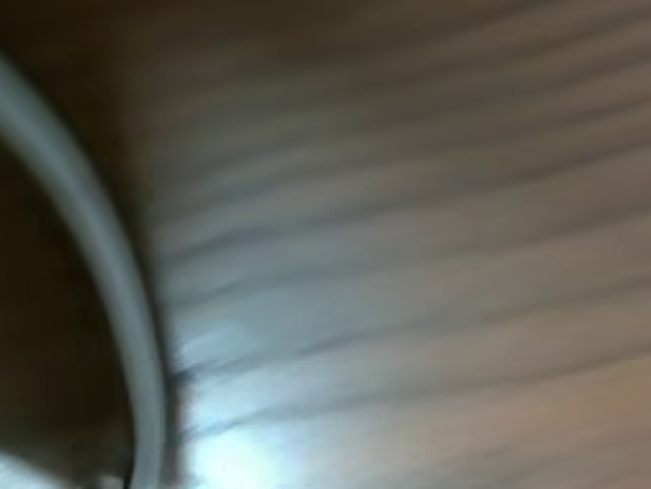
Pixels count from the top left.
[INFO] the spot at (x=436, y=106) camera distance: 0.093 meters
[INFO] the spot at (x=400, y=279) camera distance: 0.100 meters
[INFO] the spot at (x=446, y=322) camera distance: 0.104 meters
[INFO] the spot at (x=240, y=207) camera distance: 0.091 meters
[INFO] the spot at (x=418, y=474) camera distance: 0.113 meters
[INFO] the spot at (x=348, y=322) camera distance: 0.100 meters
